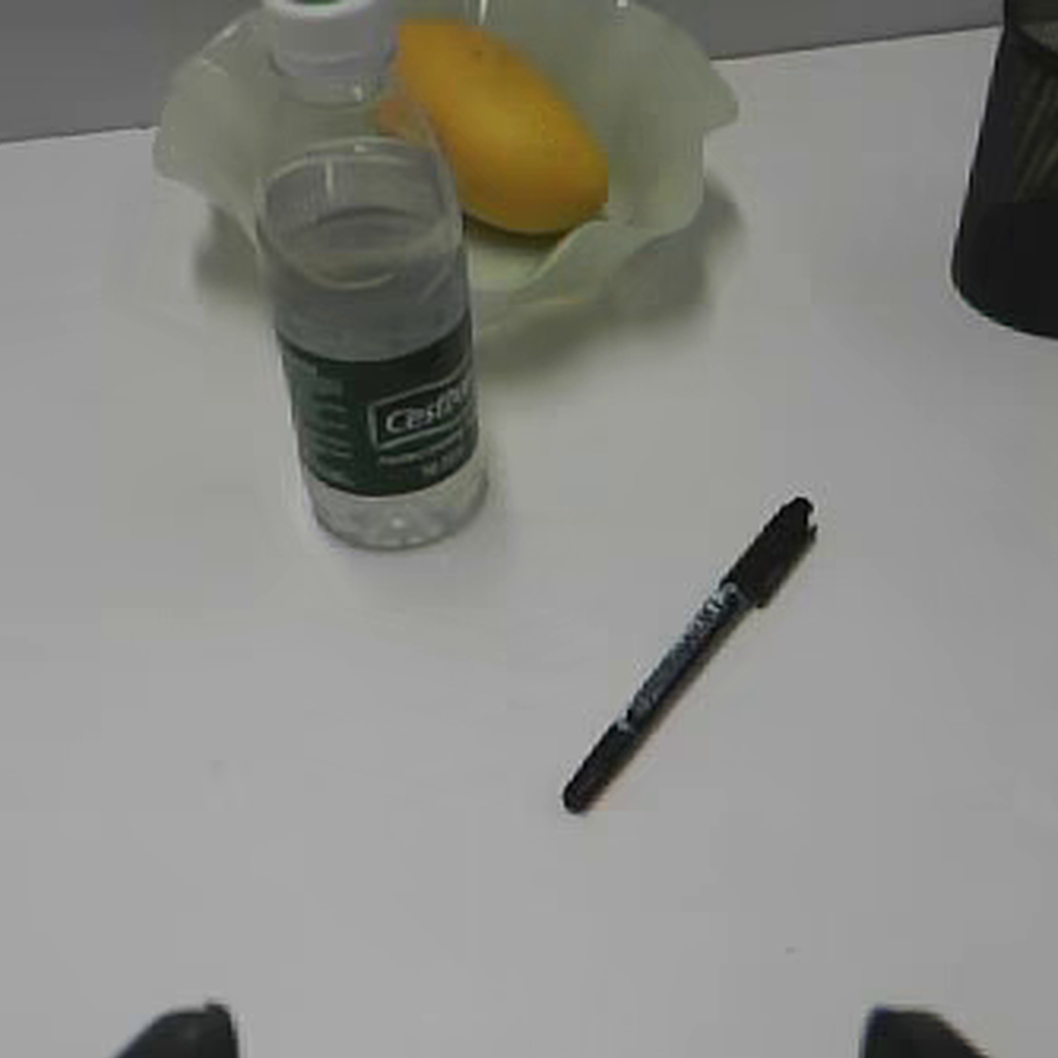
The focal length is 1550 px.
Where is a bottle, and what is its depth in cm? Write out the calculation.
Location: (362, 229)
Opposite edges: (267, 281), (462, 260)
Apparent size = √((462 − 267)² + (281 − 260)²) = 196 px
True size ≈ 5.6 cm
Depth = focal length × true size / apparent size = 1550 × 5.6 / 196 = 44.3 cm
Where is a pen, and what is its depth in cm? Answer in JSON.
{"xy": [771, 555], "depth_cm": 49.0}
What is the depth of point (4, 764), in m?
0.455
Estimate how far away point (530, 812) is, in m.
0.438
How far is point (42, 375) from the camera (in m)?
0.575
